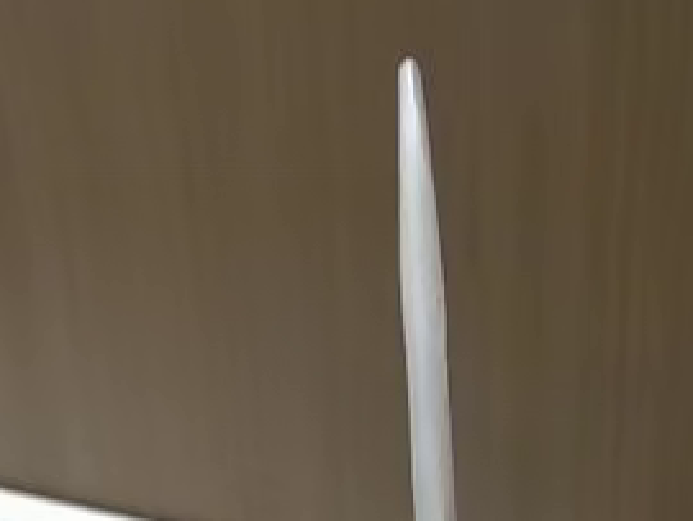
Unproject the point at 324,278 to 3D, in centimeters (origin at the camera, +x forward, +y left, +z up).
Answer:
(44.0, 0.9, -0.9)

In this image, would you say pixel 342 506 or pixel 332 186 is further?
pixel 342 506

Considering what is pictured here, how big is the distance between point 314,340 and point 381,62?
0.409 feet

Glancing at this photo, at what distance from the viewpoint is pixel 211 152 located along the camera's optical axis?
44.7cm

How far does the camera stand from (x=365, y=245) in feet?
1.399

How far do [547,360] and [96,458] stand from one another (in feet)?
0.853

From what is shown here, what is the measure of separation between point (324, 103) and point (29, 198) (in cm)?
17.0

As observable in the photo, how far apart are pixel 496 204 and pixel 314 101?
0.280 feet

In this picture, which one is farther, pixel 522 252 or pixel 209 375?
pixel 209 375

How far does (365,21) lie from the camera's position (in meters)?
0.399

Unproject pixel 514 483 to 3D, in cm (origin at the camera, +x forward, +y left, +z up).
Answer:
(42.7, -7.3, -9.7)

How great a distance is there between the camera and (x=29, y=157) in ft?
1.620

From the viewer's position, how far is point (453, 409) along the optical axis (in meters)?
0.430

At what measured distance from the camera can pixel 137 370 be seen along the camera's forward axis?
1.651 feet

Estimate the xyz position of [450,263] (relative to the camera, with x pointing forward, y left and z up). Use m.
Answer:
(0.411, -0.042, -0.002)

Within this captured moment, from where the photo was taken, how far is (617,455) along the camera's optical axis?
40.3cm

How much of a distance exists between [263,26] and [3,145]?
15.7 cm

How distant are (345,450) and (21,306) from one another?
0.620 feet

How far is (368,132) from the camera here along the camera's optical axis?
0.411m

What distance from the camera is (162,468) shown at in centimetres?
51.5
